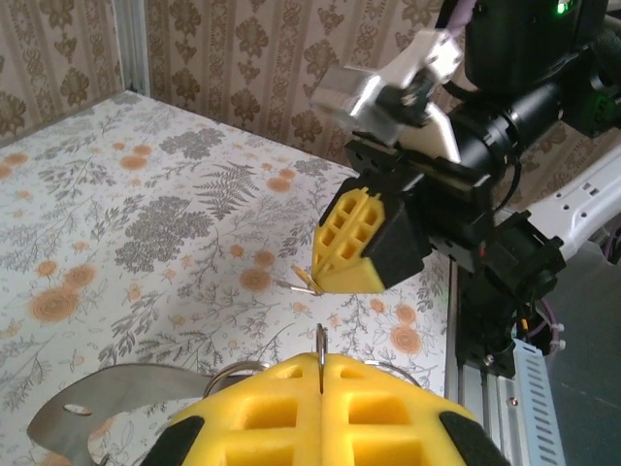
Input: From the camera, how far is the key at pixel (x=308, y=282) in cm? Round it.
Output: 24
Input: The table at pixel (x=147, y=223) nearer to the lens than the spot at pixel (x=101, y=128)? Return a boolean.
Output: true
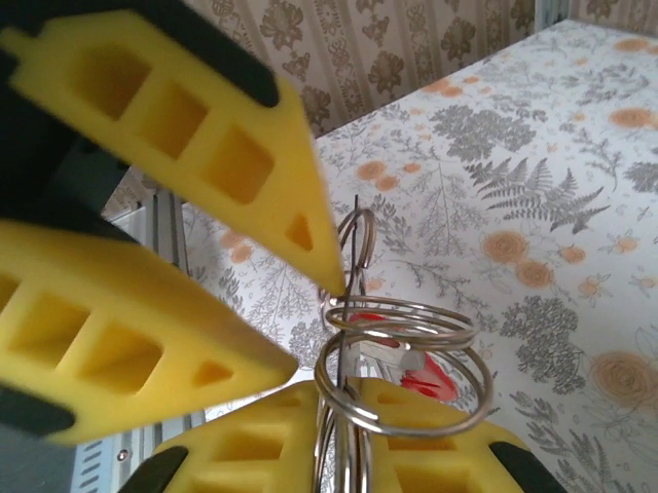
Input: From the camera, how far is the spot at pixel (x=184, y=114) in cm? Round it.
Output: 7
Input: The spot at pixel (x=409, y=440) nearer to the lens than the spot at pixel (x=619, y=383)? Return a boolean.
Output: true
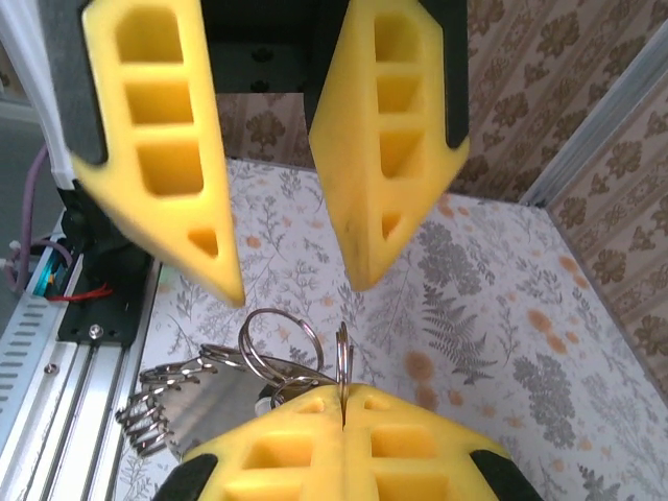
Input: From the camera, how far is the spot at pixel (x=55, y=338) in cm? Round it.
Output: 41
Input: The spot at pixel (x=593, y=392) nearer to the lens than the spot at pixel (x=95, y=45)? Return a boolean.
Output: false
